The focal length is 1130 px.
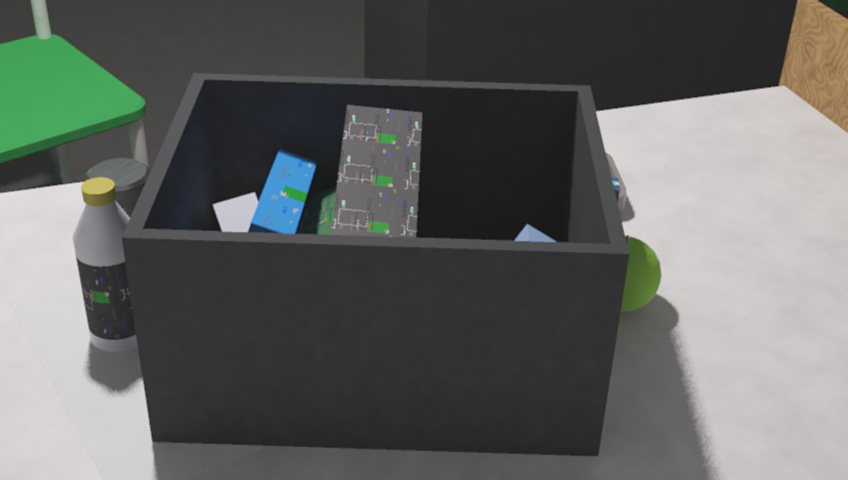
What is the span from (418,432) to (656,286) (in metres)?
0.32

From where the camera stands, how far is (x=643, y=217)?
134.5 cm

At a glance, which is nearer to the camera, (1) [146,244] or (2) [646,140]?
(1) [146,244]

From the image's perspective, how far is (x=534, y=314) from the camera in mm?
921

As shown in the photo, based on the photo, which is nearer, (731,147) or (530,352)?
(530,352)

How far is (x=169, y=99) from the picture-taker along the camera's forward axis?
3.10 metres

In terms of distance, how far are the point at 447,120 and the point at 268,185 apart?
0.657 ft

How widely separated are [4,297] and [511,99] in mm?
567

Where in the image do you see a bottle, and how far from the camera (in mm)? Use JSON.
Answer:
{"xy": [104, 267], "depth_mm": 1056}

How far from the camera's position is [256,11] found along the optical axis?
3627 millimetres

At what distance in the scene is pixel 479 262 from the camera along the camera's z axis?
0.89m

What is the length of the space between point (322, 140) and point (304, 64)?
86.48 inches

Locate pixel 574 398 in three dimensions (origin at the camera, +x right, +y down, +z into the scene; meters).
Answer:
(0.130, 0.137, 0.971)

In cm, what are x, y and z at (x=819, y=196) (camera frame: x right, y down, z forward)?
(49.0, -5.4, 139.6)

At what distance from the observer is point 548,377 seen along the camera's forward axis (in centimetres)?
95.8

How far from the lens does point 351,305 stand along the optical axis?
920 millimetres

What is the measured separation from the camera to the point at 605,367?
95.1 cm

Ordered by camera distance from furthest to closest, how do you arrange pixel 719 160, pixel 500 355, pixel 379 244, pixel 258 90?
pixel 719 160 > pixel 258 90 > pixel 500 355 > pixel 379 244
